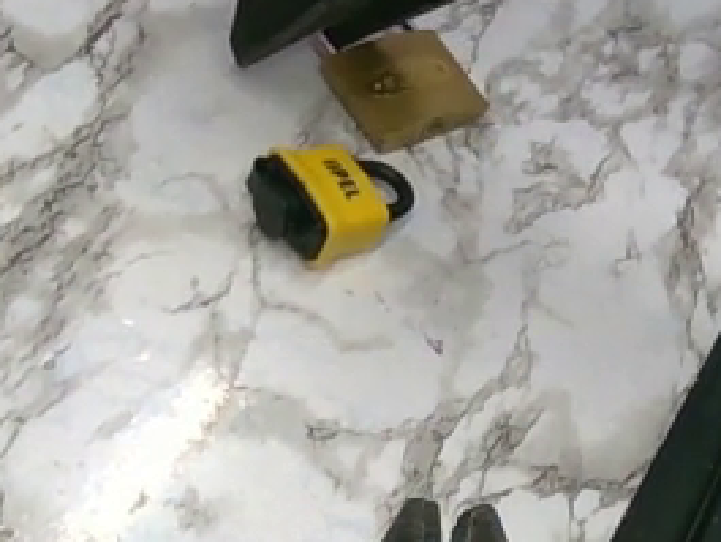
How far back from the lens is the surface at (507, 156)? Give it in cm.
53.4 cm.
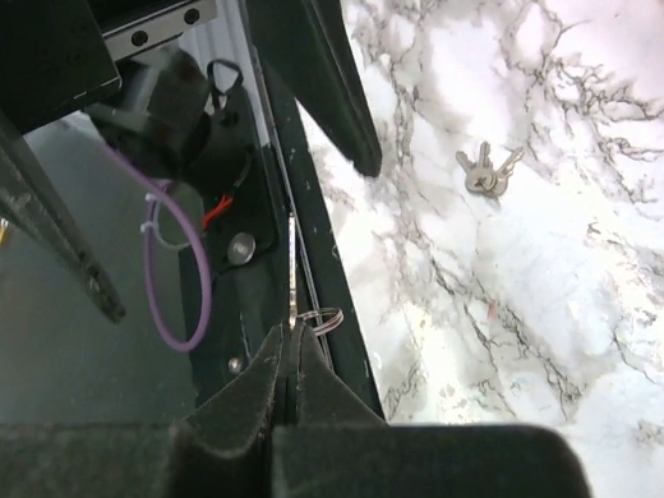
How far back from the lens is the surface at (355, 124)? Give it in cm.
14.5 cm.
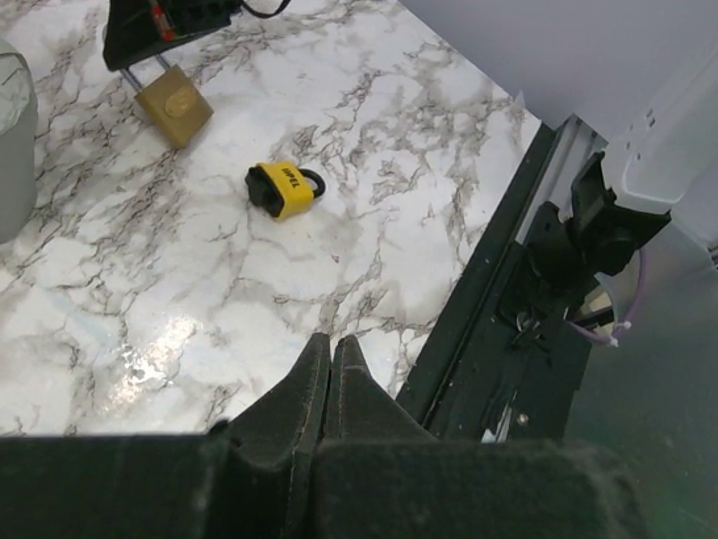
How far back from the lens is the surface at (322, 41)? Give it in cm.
59.4 cm.
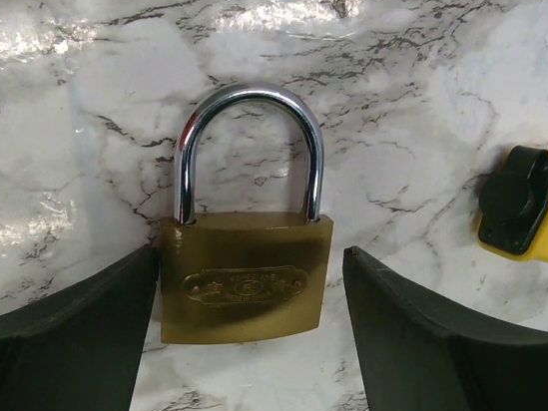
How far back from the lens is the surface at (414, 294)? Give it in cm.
9.6 cm.
